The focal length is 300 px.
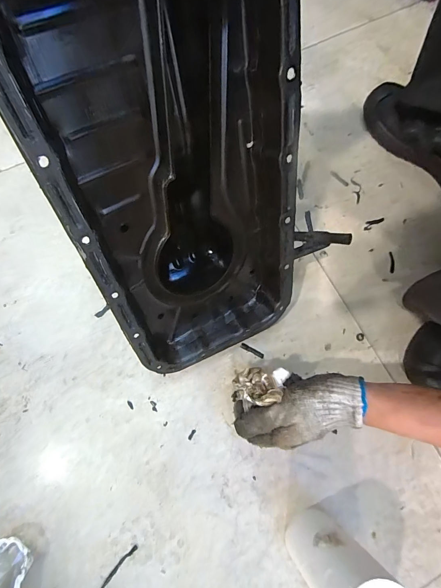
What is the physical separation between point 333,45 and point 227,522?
815mm

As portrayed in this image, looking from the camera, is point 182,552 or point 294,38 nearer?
point 294,38

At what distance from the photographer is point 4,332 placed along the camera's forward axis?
408 mm

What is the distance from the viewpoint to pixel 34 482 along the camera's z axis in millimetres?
357

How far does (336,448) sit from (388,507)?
0.331 ft

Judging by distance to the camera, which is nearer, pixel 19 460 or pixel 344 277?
pixel 19 460

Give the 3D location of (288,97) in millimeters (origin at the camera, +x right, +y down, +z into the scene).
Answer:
(50, -149, 256)

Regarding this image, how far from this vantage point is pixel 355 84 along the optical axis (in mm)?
603

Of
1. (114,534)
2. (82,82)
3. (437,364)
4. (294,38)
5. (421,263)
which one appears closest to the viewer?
(82,82)

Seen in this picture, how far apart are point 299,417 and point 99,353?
279 mm

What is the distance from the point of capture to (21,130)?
183 millimetres

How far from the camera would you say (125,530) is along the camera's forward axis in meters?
0.352

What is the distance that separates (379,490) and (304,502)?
10.1cm

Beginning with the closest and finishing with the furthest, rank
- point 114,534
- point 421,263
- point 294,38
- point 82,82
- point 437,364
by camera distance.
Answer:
point 82,82 → point 294,38 → point 114,534 → point 437,364 → point 421,263

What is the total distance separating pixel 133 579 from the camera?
33.8 centimetres

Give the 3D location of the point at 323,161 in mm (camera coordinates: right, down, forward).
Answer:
(166, -214, 544)

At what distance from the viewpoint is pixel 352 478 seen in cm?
39.7

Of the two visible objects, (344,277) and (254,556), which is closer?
(254,556)

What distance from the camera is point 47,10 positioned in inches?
7.34

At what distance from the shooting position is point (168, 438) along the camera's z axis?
0.390 m

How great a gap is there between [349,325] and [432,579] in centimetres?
33.2

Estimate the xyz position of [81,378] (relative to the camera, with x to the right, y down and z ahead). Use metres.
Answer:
(-0.200, 0.124, 0.401)

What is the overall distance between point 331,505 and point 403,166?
0.536 metres
